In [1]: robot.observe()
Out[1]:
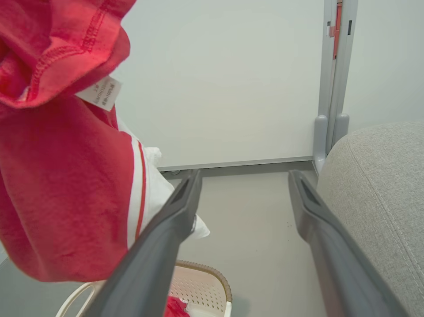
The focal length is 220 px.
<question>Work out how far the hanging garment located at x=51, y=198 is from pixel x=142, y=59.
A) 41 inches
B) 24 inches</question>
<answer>B)</answer>
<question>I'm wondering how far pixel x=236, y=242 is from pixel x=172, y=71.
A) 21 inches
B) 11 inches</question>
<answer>A)</answer>
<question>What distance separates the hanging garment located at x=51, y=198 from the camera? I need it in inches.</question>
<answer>6 inches.</answer>
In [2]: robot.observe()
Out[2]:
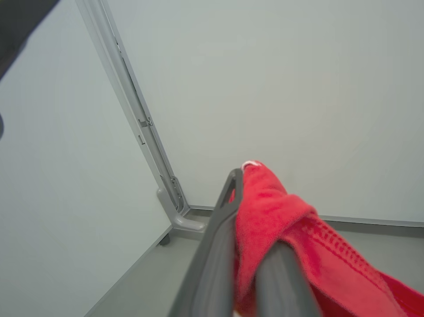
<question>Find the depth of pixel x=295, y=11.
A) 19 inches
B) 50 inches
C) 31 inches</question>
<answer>A)</answer>
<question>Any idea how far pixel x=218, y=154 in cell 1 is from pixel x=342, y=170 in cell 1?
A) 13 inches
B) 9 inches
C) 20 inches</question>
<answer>C)</answer>
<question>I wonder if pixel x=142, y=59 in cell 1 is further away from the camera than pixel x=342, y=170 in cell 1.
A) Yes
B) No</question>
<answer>A)</answer>
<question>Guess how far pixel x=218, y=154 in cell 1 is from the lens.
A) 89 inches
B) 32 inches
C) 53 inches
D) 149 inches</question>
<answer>B)</answer>
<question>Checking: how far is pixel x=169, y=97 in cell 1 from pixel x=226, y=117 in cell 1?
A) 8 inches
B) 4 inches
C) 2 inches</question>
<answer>A)</answer>
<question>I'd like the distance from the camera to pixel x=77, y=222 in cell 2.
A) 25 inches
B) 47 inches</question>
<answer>A)</answer>
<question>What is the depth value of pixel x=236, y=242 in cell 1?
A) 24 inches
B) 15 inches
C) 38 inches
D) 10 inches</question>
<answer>A)</answer>
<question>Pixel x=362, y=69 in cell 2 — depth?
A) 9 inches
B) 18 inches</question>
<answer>B)</answer>
